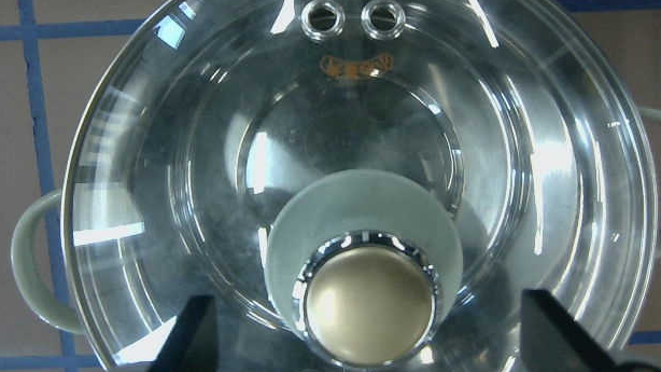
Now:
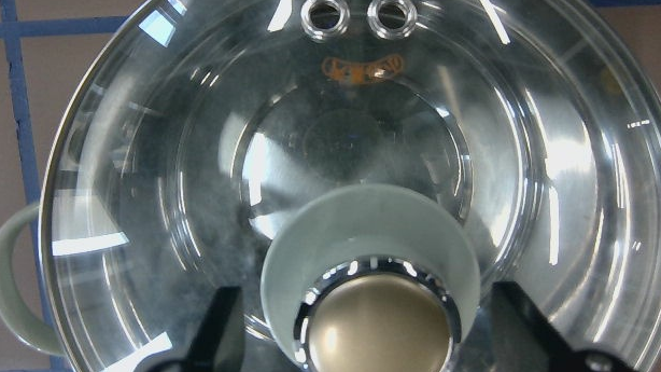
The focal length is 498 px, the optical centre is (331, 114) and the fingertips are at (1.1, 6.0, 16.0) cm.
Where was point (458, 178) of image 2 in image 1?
[450, 172]
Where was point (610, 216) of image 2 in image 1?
[588, 207]
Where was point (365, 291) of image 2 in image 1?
[357, 261]
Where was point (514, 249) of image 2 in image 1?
[503, 239]
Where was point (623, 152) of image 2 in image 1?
[601, 150]
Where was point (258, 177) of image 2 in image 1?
[262, 170]
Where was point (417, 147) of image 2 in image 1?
[411, 143]
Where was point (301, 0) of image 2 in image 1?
[302, 5]
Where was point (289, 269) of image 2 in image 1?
[289, 246]
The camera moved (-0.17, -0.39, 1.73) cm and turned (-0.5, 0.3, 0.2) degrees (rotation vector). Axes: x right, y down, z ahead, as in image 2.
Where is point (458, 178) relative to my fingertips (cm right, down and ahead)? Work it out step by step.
In image 1: (450, 172)
Lens distortion: small, but the shift is too small to rely on once the turn is undone
Depth by eye ≈ 26.1 cm
Right of the camera = (x - centre x) × depth / focal length = (458 - 331) × 26.1 / 498 = 6.7 cm
Down from the camera = (y - centre y) × depth / focal length = (178 - 114) × 26.1 / 498 = 3.4 cm
From the fingertips = (right, down, depth) - fingertips = (6.7, 3.4, 26.1) - (1.1, 6.0, 16.0) = (5.6, -2.6, 10.1) cm
Would the fingertips close on that exact spot? no
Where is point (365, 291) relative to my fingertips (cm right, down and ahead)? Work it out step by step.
In image 1: (357, 261)
Lens distortion: small
Corrected for the turn = (357, 261) rotated by (0.5, -0.3, -0.2) degrees = (355, 256)
Parallax in y = 256 - 291 = -35 px
Pixels from centre = 256 - 114 = 142 px
Depth = (focal length × move down - pixels from centre × move ahead) / parallax = (498 × (-0.39) - 142 × 1.73) / (-35) = (-194.22 - 245.66) / (-35) = -439.88 / (-35) = 12.6 cm
Right of the camera = (x - centre x) × depth / focal length = (365 - 331) × 12.6 / 498 = 0.9 cm
Down from the camera = (y - centre y) × depth / focal length = (291 - 114) × 12.6 / 498 = 4.5 cm
From the fingertips = (right, down, depth) - fingertips = (0.9, 4.5, 12.6) - (1.1, 6.0, 16.0) = (-0.2, -1.5, -3.4) cm
Would the fingertips close on that exact spot? no
